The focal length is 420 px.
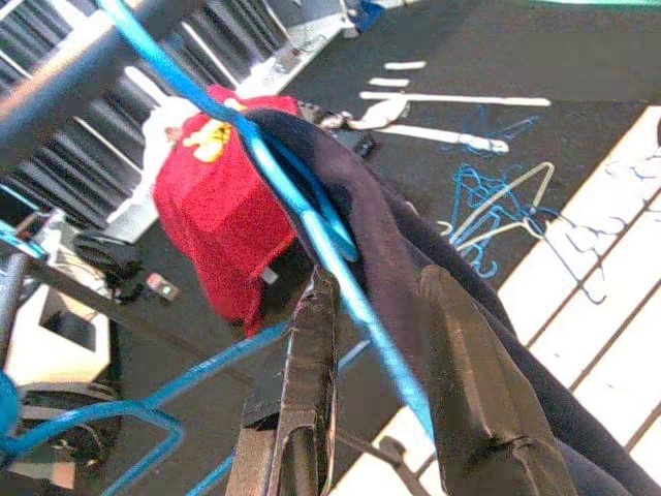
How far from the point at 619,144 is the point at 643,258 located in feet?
1.08

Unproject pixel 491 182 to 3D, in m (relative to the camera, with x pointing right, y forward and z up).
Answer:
(0.436, 1.164, 0.183)

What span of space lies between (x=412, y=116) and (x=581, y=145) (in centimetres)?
65.9

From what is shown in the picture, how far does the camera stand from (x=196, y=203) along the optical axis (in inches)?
49.09

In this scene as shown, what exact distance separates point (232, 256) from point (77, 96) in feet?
3.61

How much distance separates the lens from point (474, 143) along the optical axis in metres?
1.29

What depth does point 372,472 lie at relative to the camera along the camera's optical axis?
89.7 cm

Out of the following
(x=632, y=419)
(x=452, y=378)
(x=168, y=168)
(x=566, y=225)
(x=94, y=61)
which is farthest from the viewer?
(x=168, y=168)

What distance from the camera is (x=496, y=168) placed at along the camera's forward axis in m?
1.18

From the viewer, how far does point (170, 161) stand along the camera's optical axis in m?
1.47

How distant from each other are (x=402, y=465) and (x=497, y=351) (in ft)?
2.66

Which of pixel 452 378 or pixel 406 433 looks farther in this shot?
pixel 406 433

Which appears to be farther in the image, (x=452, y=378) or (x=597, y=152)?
(x=597, y=152)

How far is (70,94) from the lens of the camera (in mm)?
151

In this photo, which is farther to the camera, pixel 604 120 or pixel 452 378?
pixel 604 120

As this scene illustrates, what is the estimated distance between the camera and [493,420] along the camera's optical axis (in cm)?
6.3

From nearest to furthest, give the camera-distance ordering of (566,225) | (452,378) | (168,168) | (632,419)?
(452,378) < (632,419) < (566,225) < (168,168)

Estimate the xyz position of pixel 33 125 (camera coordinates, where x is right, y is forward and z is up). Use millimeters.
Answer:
(-107, 148, 44)

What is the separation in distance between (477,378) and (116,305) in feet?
1.50

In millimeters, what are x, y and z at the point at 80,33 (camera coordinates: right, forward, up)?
(-90, 147, 76)

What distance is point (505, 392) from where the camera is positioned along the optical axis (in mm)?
67

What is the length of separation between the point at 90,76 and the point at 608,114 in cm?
124.8

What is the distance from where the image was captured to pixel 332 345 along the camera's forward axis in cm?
8.2
